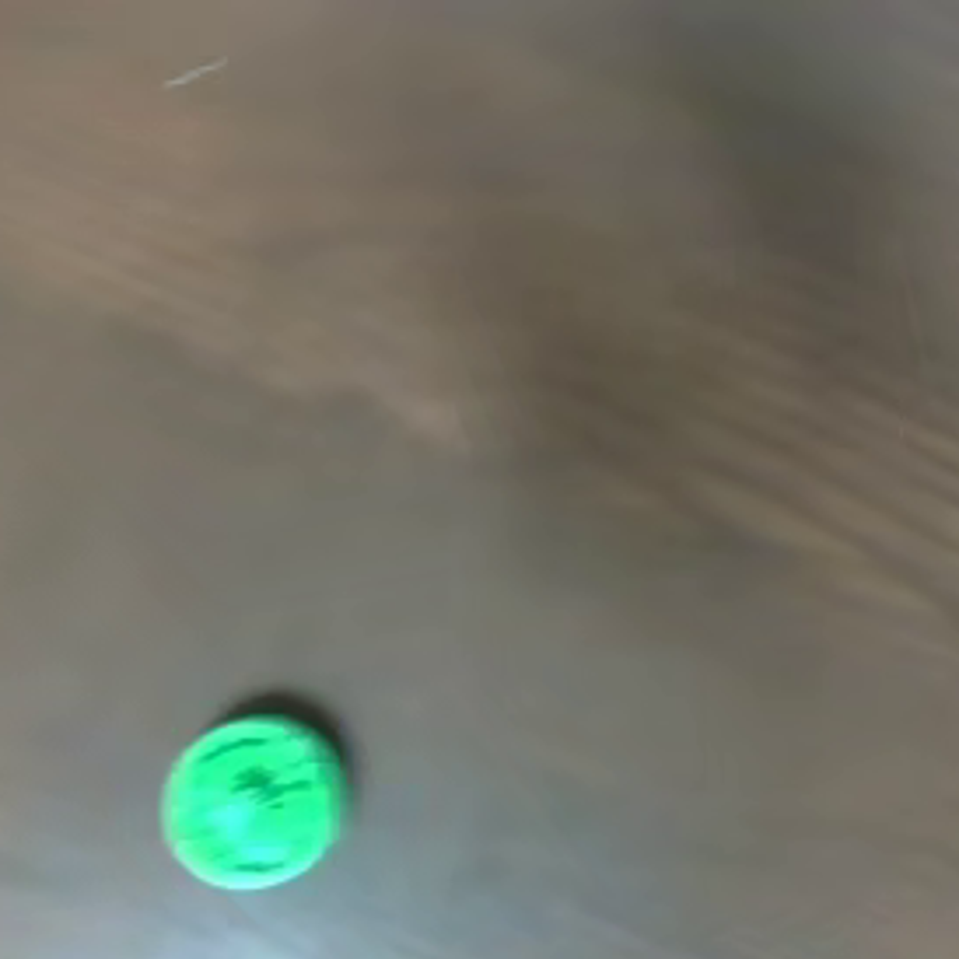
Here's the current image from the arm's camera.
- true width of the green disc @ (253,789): 0.056 metres
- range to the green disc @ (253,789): 0.352 metres
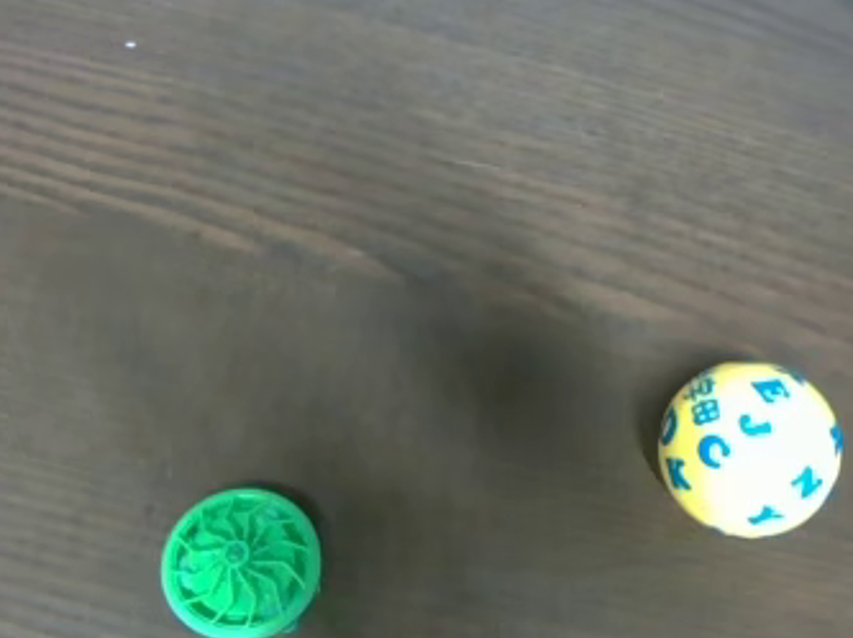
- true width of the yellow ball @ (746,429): 0.063 metres
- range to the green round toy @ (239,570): 0.276 metres
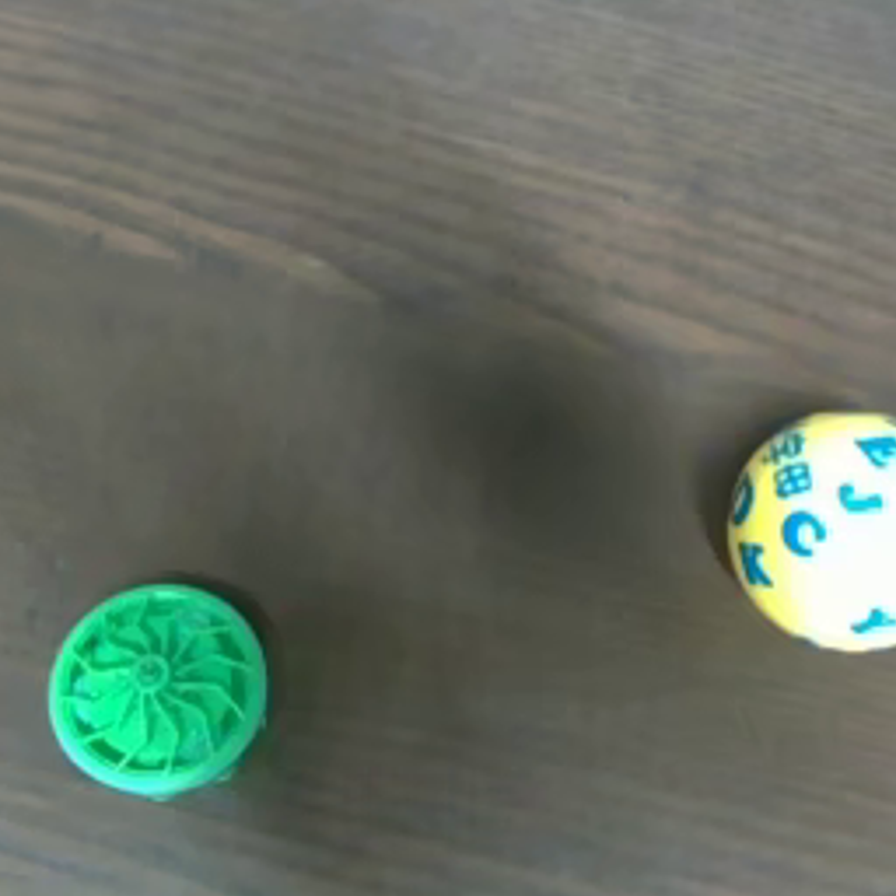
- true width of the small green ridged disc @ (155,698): 0.051 metres
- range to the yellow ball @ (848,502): 0.284 metres
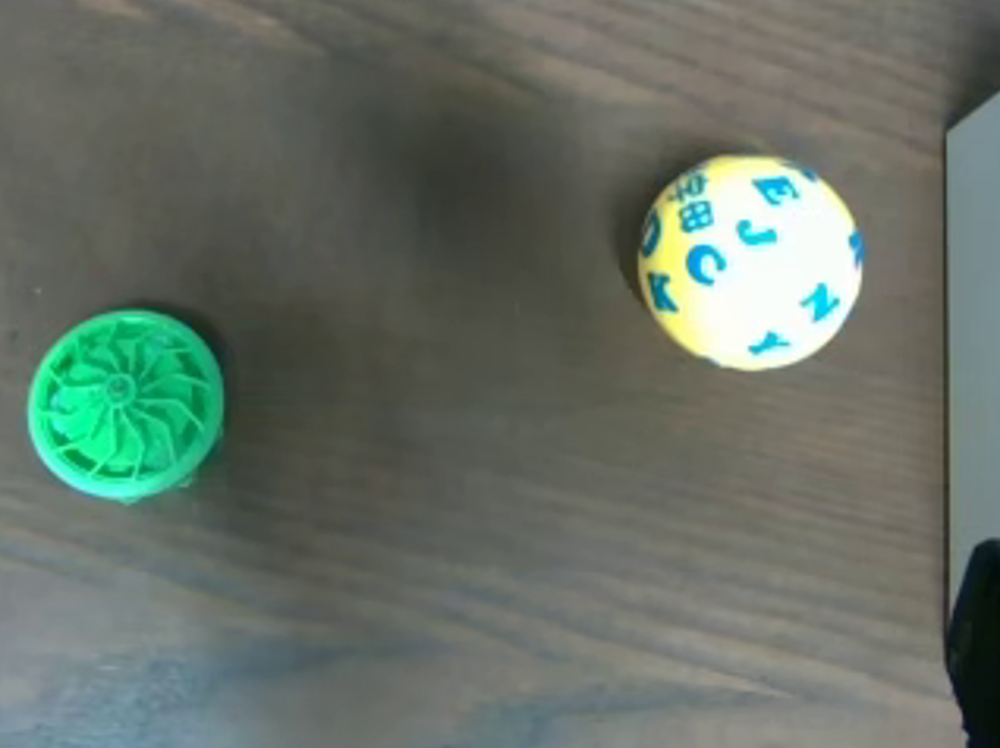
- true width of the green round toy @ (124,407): 0.051 metres
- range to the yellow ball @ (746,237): 0.284 metres
